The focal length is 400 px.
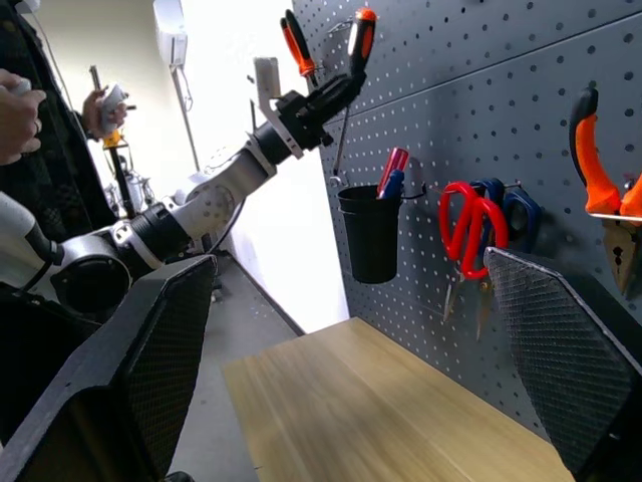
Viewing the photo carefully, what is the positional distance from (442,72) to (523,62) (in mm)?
97

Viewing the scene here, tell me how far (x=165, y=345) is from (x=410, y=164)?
463 millimetres

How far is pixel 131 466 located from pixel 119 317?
0.03m

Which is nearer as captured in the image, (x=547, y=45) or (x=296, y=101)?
(x=547, y=45)

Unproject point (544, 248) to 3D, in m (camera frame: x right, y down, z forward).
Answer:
(0.201, 0.005, 0.343)

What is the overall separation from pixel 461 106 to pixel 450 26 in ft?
0.26

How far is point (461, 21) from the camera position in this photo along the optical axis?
0.37 meters

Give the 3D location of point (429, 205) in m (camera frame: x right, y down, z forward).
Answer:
(0.140, -0.045, 0.482)

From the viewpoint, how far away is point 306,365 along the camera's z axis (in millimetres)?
685

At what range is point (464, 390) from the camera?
523mm

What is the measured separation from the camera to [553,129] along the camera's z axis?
311 millimetres

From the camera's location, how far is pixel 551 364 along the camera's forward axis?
77mm

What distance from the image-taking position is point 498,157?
14.53 inches

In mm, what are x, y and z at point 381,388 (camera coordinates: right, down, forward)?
(96, 211, 570)

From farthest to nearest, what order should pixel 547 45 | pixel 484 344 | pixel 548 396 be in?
pixel 484 344 → pixel 547 45 → pixel 548 396

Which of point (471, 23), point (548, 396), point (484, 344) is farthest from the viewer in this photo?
point (484, 344)

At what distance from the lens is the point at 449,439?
0.45 metres

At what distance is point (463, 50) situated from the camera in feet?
1.23

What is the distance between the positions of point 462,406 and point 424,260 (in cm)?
19.0

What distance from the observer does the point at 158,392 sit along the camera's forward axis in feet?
0.22

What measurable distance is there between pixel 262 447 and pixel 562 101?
50.1cm

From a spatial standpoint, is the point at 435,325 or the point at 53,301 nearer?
the point at 53,301
